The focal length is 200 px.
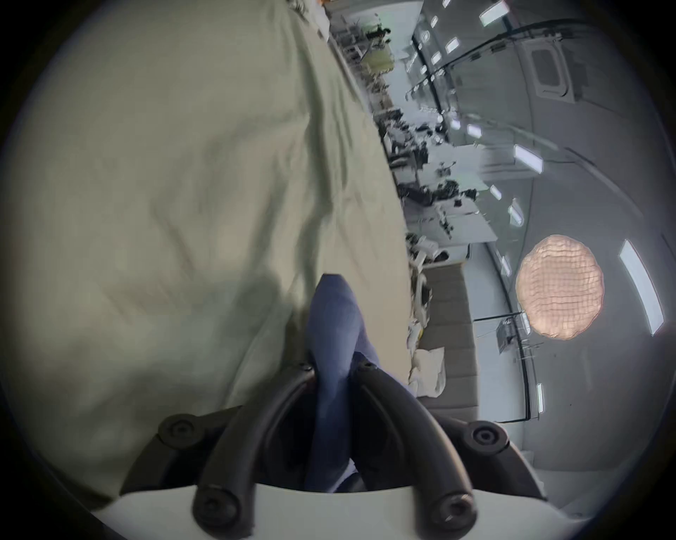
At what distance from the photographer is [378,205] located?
444mm

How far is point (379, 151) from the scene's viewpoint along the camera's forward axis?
2.162 ft

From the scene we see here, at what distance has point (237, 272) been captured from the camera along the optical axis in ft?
0.306

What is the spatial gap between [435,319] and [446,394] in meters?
0.454

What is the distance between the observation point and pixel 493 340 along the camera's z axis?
580.2 cm

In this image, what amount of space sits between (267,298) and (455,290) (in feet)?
4.354

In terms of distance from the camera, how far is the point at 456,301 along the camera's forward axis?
3.630 ft

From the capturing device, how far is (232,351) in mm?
84

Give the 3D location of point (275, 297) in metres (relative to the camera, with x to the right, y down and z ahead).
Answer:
(-0.038, 0.016, 0.117)

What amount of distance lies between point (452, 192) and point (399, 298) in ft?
8.426

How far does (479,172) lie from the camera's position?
184.93 inches

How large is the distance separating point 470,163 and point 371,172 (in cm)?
653.2

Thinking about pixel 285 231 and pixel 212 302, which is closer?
pixel 212 302

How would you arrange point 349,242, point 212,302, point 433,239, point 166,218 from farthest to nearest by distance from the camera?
point 433,239 → point 349,242 → point 212,302 → point 166,218

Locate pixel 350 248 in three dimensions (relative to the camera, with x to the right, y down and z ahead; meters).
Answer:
(0.015, -0.027, 0.240)

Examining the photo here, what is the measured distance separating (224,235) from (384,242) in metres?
0.402

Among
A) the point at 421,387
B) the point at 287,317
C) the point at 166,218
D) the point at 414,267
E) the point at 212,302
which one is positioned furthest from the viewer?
the point at 414,267

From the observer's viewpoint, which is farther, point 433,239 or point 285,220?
point 433,239

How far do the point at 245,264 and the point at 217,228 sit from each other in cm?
2.4

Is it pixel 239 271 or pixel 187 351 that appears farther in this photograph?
pixel 239 271

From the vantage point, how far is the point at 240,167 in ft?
0.314

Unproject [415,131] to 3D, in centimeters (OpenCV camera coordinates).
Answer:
(147.6, -267.8, 303.3)

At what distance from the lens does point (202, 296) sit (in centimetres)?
7.4
